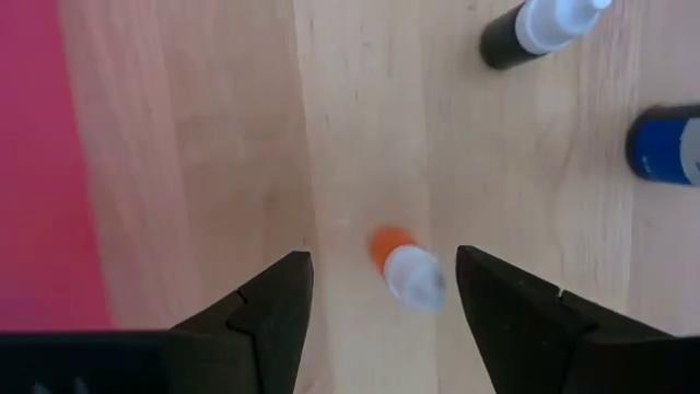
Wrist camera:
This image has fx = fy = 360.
### Would a robot be mistaken if it reported that the white cap at column 552, row 21 appears left of the small bottle at column 409, row 267 in the camera image? Format: JSON
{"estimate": "yes"}

### If this photo were turned upside down, which would then appear higher in it: the small bottle at column 409, row 267 or the white cap at column 552, row 21? Format: JSON
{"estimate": "the small bottle"}

### To touch the small bottle at column 409, row 267 and then the white cap at column 552, row 21, should the gripper travel to the left or right? Format: JSON
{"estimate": "right"}

